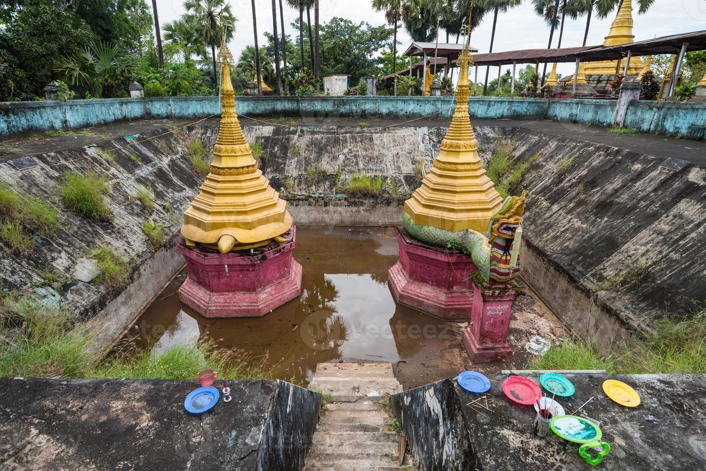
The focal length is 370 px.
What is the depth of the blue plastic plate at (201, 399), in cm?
289.5
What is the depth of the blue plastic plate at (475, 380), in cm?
303.1
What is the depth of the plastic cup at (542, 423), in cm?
252.5
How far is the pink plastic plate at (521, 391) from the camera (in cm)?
293.9
